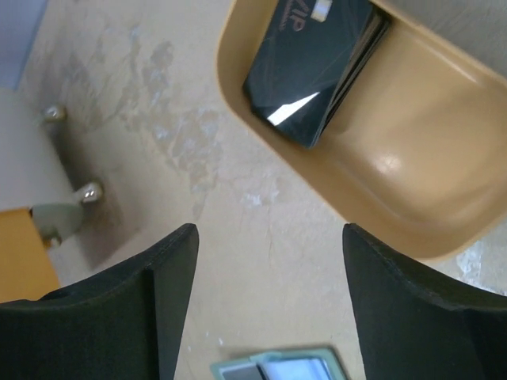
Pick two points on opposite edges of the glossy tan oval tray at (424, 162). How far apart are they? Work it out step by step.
Real size ≈ 9.9 cm
Edge pixels: (319, 194), (427, 29)
Apparent size = √((427 − 319)² + (194 − 29)²) = 197 px
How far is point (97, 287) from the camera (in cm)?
7.9
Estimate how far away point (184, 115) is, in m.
0.325
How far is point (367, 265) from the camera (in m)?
0.117
